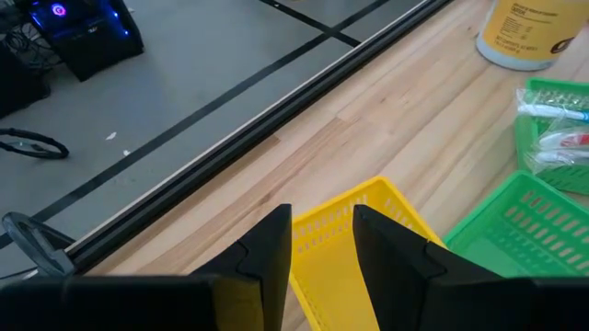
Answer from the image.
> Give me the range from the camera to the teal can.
Teal can not found
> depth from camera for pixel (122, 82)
Approx. 1.83 meters
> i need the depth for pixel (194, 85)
Approx. 1.76 meters
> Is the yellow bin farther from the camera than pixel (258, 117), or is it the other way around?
Pixel (258, 117)
